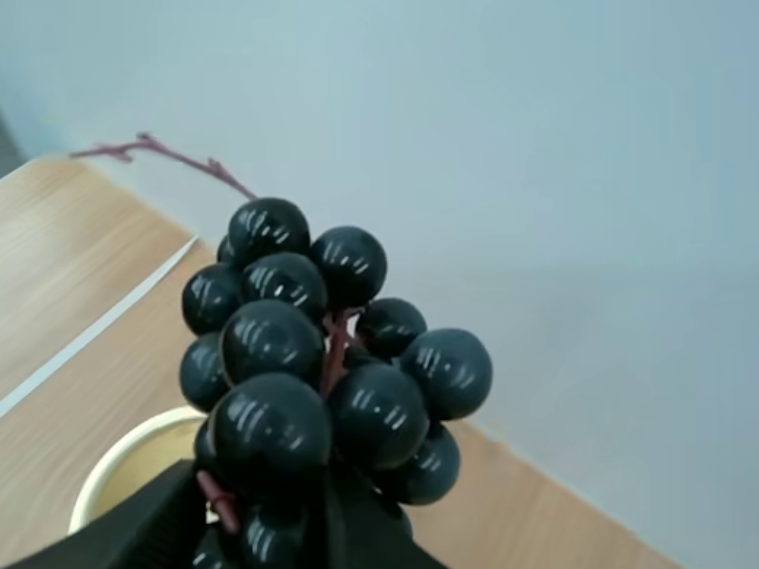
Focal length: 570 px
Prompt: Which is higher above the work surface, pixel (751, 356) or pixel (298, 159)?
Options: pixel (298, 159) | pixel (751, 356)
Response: pixel (751, 356)

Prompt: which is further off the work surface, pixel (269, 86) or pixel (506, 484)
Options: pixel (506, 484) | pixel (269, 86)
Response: pixel (269, 86)

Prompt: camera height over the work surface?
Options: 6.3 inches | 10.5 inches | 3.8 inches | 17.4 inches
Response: 17.4 inches

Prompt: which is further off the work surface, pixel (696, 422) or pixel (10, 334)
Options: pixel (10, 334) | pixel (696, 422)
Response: pixel (696, 422)

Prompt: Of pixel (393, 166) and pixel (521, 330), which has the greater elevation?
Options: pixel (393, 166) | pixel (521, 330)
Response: pixel (393, 166)

